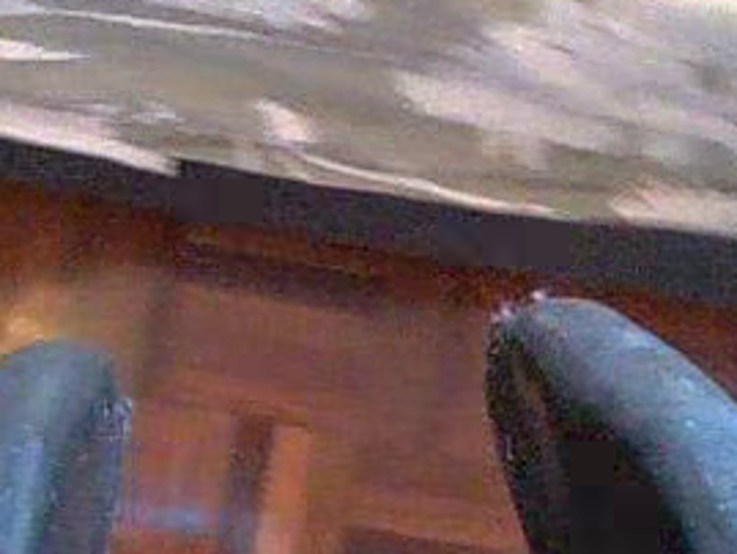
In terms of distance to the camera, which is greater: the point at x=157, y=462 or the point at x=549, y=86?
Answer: the point at x=157, y=462
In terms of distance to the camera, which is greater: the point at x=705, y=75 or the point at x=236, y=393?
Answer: the point at x=236, y=393
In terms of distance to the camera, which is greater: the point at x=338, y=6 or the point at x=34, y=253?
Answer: the point at x=34, y=253
